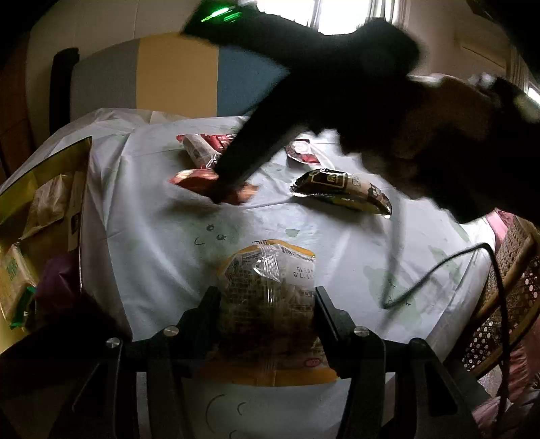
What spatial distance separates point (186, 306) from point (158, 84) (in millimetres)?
972

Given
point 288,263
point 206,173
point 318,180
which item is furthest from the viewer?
point 318,180

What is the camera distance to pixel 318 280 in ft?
0.491

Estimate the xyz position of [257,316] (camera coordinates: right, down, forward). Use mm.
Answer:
(-3, 38, 93)

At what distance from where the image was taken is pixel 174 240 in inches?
6.09

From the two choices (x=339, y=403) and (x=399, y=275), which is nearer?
(x=339, y=403)

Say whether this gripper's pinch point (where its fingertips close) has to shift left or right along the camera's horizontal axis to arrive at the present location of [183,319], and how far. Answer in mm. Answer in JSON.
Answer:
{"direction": "left", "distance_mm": 35}

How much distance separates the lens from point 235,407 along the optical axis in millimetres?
81

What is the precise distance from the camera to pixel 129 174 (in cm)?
21.3

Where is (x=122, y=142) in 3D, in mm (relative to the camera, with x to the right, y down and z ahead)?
(-264, -174, 291)

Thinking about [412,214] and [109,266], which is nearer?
[109,266]

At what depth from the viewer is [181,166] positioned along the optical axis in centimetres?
23.8

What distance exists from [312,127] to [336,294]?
0.115 meters

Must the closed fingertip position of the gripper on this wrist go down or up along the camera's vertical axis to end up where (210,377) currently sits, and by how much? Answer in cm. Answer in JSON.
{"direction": "down", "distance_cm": 3.9}

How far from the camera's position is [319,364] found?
8.7cm

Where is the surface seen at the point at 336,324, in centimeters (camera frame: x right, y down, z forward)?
(3.1, 3.7, 7.9)

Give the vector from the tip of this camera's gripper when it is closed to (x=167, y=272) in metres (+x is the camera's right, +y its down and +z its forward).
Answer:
(-0.068, -0.009, 0.003)

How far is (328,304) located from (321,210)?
136 millimetres

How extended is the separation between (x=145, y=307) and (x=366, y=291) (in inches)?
6.31

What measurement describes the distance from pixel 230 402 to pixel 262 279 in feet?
0.233

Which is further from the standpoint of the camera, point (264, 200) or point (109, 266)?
point (264, 200)

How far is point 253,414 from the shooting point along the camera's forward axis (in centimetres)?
8.0

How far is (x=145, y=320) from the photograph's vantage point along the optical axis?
0.346 ft

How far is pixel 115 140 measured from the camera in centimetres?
29.9

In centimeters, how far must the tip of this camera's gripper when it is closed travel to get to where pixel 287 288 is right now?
3.1

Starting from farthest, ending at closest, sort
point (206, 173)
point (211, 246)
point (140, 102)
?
point (140, 102)
point (206, 173)
point (211, 246)

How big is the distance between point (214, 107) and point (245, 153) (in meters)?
0.925
